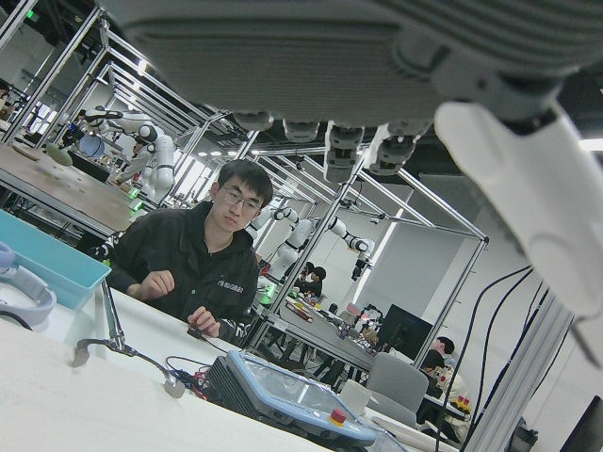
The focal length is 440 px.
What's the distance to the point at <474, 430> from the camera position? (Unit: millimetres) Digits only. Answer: 874
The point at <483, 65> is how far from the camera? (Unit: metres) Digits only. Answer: 0.074
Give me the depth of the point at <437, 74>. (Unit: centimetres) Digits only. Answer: 8.2
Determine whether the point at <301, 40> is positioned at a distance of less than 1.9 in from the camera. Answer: no
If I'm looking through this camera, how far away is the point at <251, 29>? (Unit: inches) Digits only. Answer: 3.1
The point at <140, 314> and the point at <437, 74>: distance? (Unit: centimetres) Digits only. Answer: 120.6
